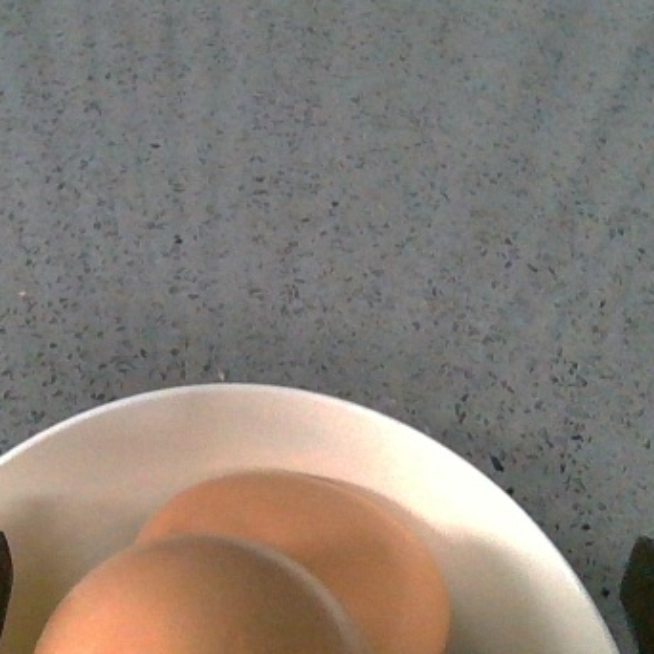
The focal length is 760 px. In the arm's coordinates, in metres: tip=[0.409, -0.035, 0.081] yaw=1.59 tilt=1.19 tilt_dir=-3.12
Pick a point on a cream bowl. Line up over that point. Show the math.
Cream bowl: at (547, 630)
Spot straight below the gripper: (302, 559)
Offset right in the image ≈ 0.040 m
Offset up in the image ≈ 0.000 m
Image right, in the arm's axes = (cos(yaw), sin(yaw)) = (cos(1.59), sin(1.59)) = (-0.019, 1.000)
Image up, in the arm's axes = (-sin(yaw), cos(yaw)) = (-1.000, -0.019)
Move = offset right * image right + offset up * image up = 0.040 * (-0.019, 1.000) + 0.000 * (-1.000, -0.019) = (-0.001, 0.040) m
Goal = tip + move = (0.409, -0.035) + (-0.001, 0.040) = (0.408, 0.005) m
Distance to move = sqrt((-0.001)^2 + 0.040^2) = 0.040 m
Lined up already (within 0.02 m)? 0.040 >= 0.02, so no
